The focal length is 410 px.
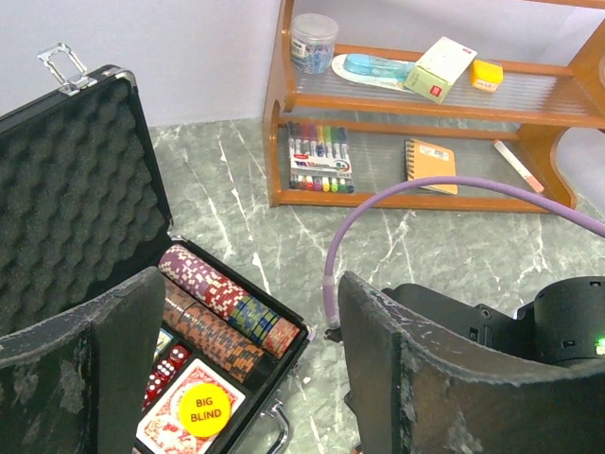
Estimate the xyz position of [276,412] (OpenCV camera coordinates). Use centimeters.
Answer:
(-2.7, 18.6, 40.5)

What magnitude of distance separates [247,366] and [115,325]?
1.071 ft

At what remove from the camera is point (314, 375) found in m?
0.459

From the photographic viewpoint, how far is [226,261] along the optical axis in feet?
1.719

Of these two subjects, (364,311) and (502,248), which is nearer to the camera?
(364,311)

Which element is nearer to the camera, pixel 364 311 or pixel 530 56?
pixel 364 311

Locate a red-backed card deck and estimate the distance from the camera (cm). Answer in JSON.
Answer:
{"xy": [169, 434], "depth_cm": 36.8}

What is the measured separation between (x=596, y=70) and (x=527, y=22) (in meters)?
0.188

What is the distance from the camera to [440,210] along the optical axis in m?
0.660

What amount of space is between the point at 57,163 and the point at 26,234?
0.220ft

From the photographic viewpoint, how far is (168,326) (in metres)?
0.429

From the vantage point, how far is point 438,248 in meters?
0.610

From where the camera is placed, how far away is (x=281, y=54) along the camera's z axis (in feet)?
1.731

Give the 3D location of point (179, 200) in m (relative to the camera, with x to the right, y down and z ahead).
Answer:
(-0.176, -0.037, 0.570)

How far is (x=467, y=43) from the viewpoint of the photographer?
760mm

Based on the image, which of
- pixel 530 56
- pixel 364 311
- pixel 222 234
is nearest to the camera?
pixel 364 311

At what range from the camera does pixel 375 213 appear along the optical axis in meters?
0.630

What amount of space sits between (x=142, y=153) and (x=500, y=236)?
533 millimetres
